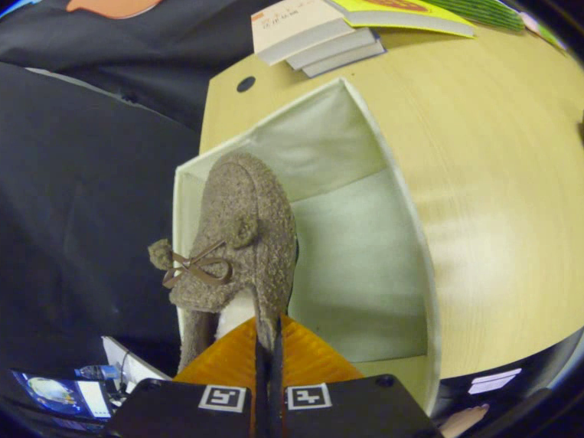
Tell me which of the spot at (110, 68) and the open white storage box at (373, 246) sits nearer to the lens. the open white storage box at (373, 246)
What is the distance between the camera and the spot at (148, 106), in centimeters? approximately 70.9 cm
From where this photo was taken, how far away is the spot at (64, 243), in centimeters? approximately 52.6 cm
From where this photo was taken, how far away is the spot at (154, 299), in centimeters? approximately 78.3 cm
